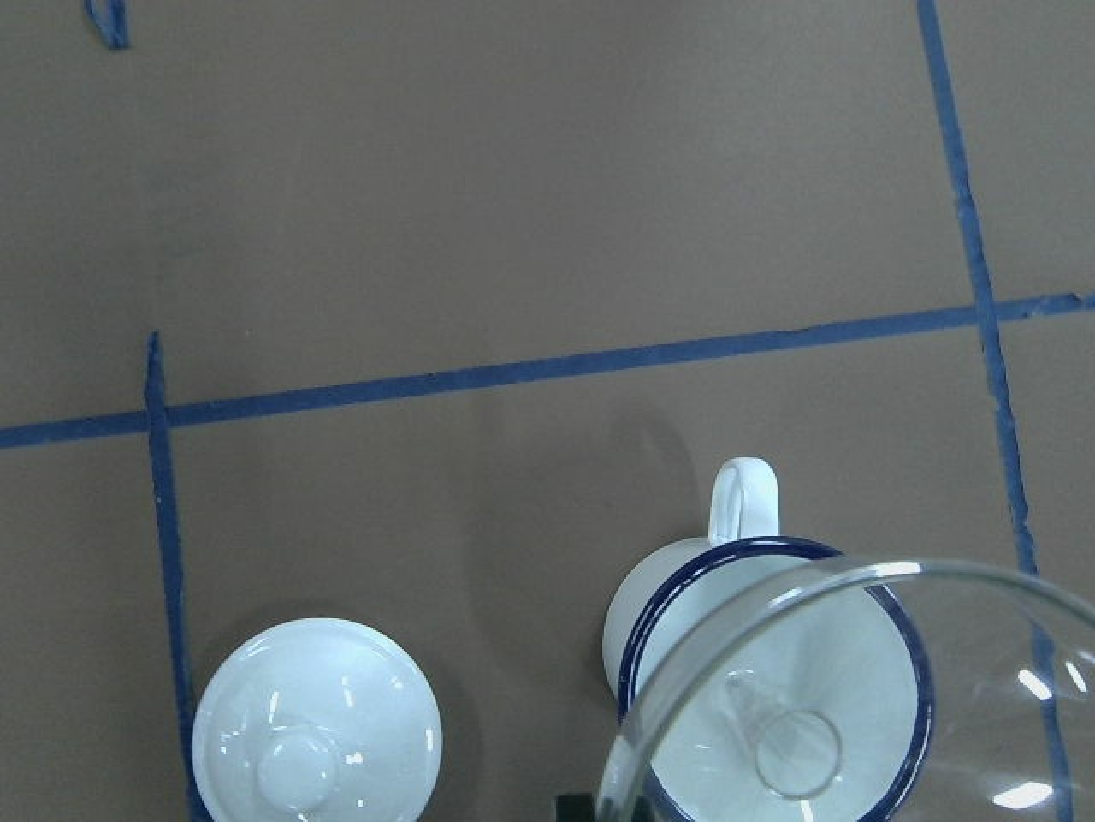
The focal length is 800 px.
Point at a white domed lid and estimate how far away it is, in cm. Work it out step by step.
Pixel: (317, 723)
Endpoints: (195, 720), (438, 720)
Span in pixels = 438 − 195 = 243 px
Actual span ≈ 10.3 cm
Depth = focal length × actual span / span in pixels = 800 × 10.3 / 243 = 33.9 cm
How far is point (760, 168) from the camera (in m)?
0.387
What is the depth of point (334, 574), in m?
0.363
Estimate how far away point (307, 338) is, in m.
0.370
